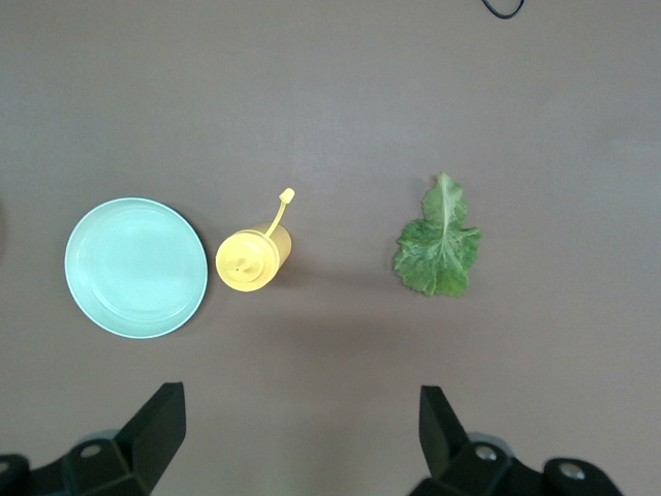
Which way would a fan aimed from the leaf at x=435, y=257 at the yellow bottle at x=253, y=253 push the air, left or right as seen by the camera?
[A] right [B] left
Answer:
[B] left
Putting the yellow bottle at x=253, y=253 into the spot the leaf currently occupies means moving it which way in the image, right or left?
[A] left [B] right
Answer:
[B] right
